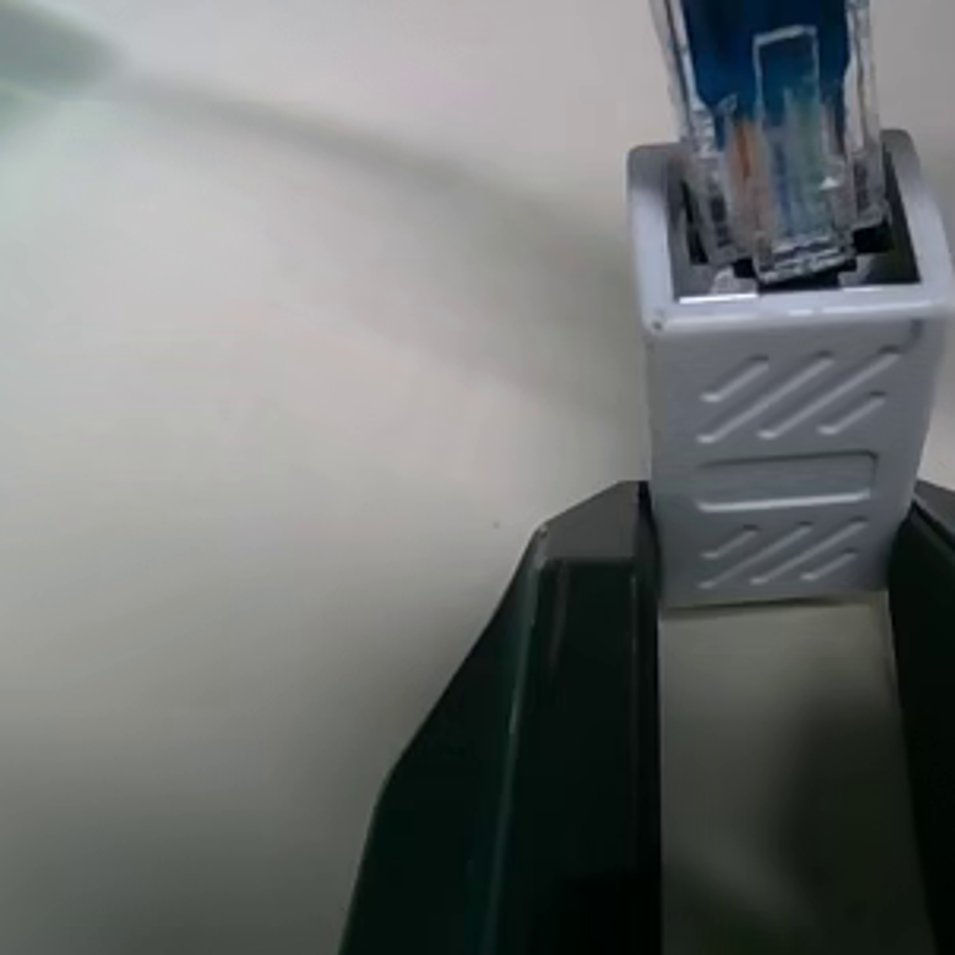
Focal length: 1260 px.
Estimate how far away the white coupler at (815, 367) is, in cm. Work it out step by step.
True size ≈ 1.9 cm
Edge pixels: (647, 379), (941, 359)
Apparent size = sqrt((941 - 647)^2 + (379 - 359)^2) = 295 px
Depth = focal length * true size / apparent size = 1260 * 1.9 / 295 = 8.1 cm
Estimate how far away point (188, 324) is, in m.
0.140
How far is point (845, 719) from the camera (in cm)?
9.7
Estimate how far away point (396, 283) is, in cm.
14.0
